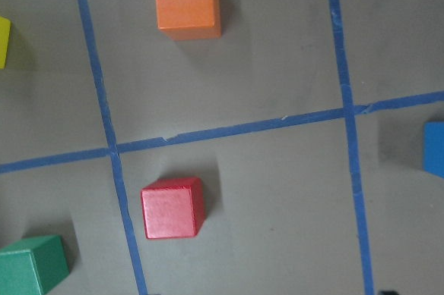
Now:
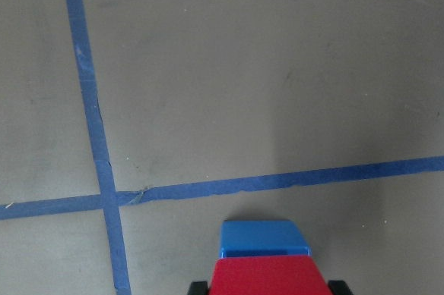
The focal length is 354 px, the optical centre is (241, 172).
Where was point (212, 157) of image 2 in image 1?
[419, 78]
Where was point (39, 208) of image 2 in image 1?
[302, 119]
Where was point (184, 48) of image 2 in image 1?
[402, 6]
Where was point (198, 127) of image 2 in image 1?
[409, 58]
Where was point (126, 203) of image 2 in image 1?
[360, 113]
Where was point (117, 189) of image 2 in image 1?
[354, 104]
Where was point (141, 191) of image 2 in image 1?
[371, 104]
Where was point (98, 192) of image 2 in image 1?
[342, 106]
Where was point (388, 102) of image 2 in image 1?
out of view
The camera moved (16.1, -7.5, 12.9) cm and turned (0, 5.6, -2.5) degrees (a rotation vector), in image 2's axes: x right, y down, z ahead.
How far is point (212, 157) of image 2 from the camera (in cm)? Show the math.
In image 1: (419, 78)
Lens distortion: small
Corrected for the turn = (419, 78) rotated by (0, -5.6, 2.5) degrees = (381, 89)
Shift in x = 381 - 212 = 169 px
Pixels from centre = 381 - 241 = 140 px
Depth = (focal length · move right - pixels from centre · move ahead) / shift = (354 · 16.1 - 140 · 12.9) / 169 = (5699.4 - 1806) / 169 = 3893.4 / 169 = 23.0 cm
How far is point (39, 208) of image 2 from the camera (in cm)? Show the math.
In image 1: (302, 119)
Lens distortion: small
Corrected for the turn = (302, 119) rotated by (0, -5.6, 2.5) degrees = (269, 122)
Shift in x = 269 - 39 = 230 px
Pixels from centre = 269 - 241 = 28 px
Depth = (focal length · move right - pixels from centre · move ahead) / shift = (354 · 16.1 - 28 · 12.9) / 230 = (5699.4 - 361.2) / 230 = 5338.2 / 230 = 23.2 cm
